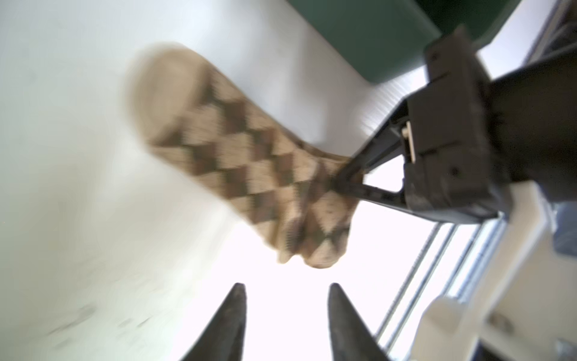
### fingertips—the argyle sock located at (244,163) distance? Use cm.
10.8

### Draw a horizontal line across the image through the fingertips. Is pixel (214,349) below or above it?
below

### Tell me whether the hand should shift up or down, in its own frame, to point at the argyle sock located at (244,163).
up

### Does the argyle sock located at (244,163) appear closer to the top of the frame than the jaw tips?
yes

